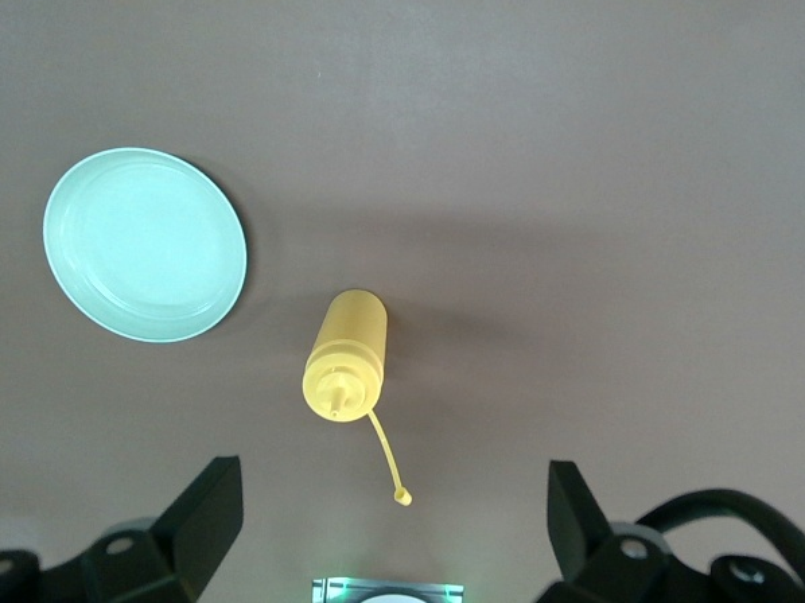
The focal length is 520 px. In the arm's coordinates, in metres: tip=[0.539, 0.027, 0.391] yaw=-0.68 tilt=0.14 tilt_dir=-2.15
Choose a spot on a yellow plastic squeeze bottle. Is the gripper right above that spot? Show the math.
Yellow plastic squeeze bottle: at (342, 381)
Going straight down, the gripper lands at: (413, 242)
Offset right in the image ≈ -0.055 m
Offset up in the image ≈ -0.077 m
Image right, in the arm's axes = (cos(yaw), sin(yaw)) = (cos(-0.68), sin(-0.68)) = (0.778, -0.629)
Image up, in the arm's axes = (-sin(yaw), cos(yaw)) = (0.629, 0.778)
Move = offset right * image right + offset up * image up = -0.055 * (0.778, -0.629) + (-0.077) * (0.629, 0.778) = (-0.091, -0.025) m
Target = tip + move = (0.539, 0.027) + (-0.091, -0.025) = (0.448, 0.002) m
Distance to move = sqrt((-0.091)^2 + (-0.025)^2) = 0.094 m
Lined up (within 0.02 m)? 0.094 >= 0.02, so no
